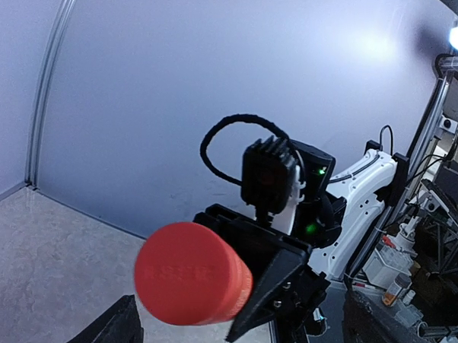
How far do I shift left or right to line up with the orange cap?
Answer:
2.2 cm left
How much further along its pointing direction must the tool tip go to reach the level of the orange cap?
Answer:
2.0 cm
